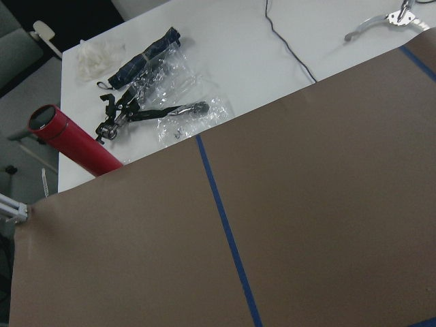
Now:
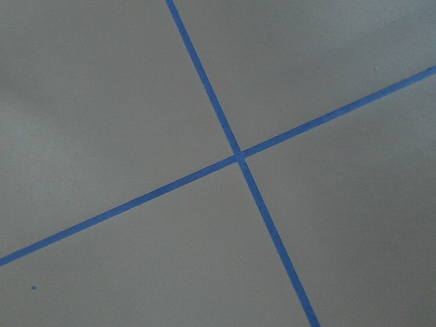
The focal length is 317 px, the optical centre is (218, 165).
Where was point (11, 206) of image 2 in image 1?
out of view
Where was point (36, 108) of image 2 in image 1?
[89, 289]
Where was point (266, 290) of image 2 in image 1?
out of view
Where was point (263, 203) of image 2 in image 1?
out of view
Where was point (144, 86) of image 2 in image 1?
[186, 280]
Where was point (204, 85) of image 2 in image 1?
[242, 286]
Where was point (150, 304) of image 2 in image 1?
out of view
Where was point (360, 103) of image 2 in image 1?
out of view
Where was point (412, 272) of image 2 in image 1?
out of view
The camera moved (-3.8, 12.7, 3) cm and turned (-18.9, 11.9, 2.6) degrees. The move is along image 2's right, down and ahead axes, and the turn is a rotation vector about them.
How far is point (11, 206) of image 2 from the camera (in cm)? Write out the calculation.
Match in image 1: out of view, so can't triangulate
Estimated depth ≈ 44.1 cm
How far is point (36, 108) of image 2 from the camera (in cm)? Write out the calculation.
Match in image 1: (89, 289)
Lens distortion: small
With the camera's turn undone = (89, 289) rotated by (18.9, -11.9, -2.6) degrees = (21, 193)
Disparity in y = 193 - 108 = 85 px
Pixels from centre = 193 - 165 = 28 px
Depth = (focal length * move down - pixels from centre * move ahead) / disparity = (317 * 12.7 - 28 * 3) / 85 = (4025.9 - 84) / 85 = 3941.9 / 85 = 46.4 cm
